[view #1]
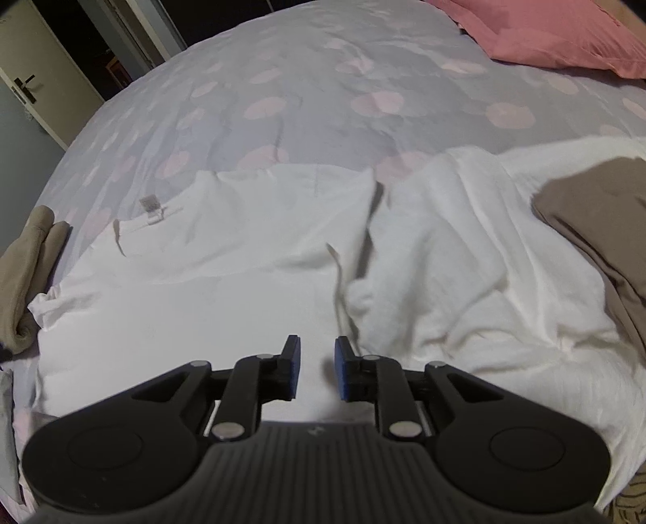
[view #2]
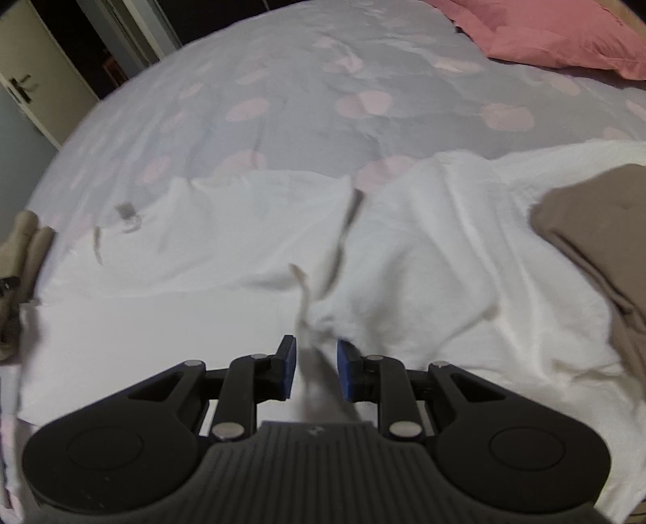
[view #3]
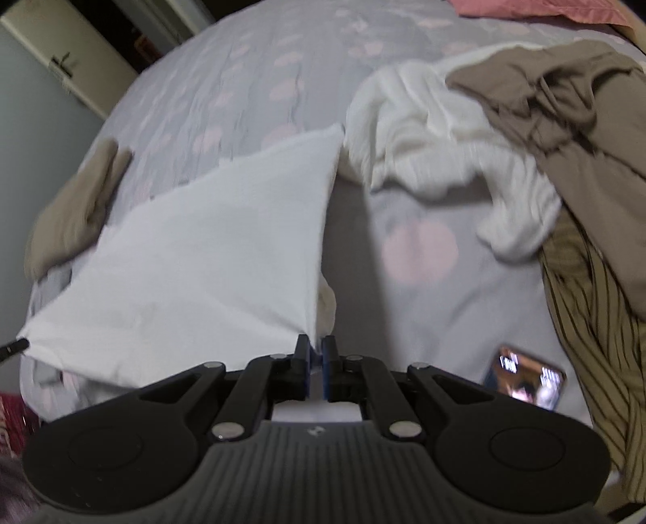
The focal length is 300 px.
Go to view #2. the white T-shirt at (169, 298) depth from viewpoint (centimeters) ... 26
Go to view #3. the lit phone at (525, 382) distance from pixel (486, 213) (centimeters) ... 17
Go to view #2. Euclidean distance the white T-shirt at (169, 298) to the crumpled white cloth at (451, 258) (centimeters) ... 24
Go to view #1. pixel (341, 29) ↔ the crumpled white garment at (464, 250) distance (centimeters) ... 69
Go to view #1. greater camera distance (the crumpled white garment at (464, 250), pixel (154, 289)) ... pixel (154, 289)
